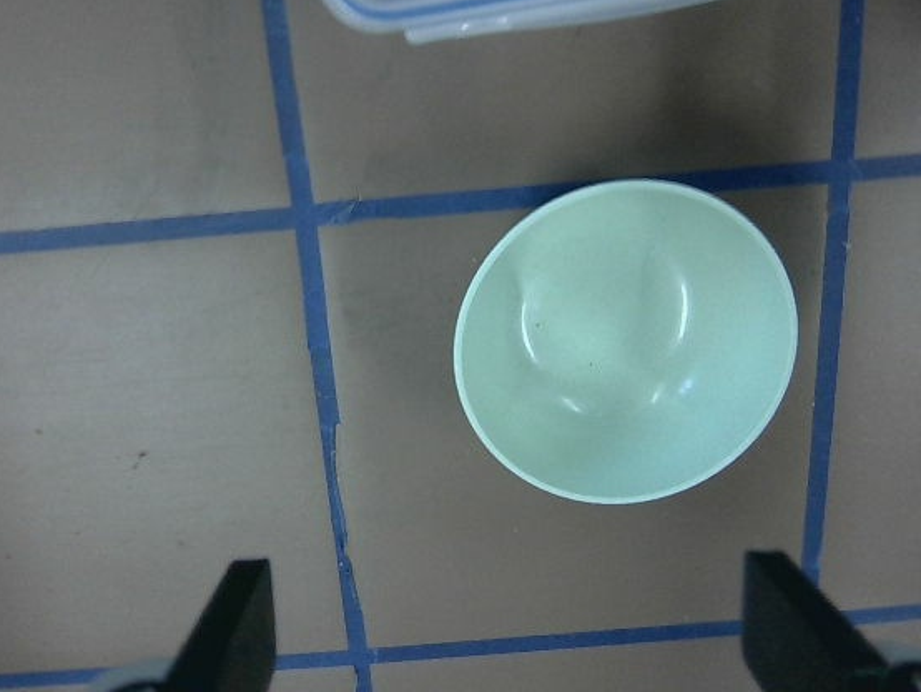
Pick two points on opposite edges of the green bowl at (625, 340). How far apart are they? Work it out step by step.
Physical size ≈ 13.5 cm
Edge pixels: (503, 465), (747, 220)
Size in pixels = sqrt((747 - 503)^2 + (465 - 220)^2) = 346 px
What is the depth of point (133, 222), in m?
0.34
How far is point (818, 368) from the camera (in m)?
0.37
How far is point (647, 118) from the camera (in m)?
0.33
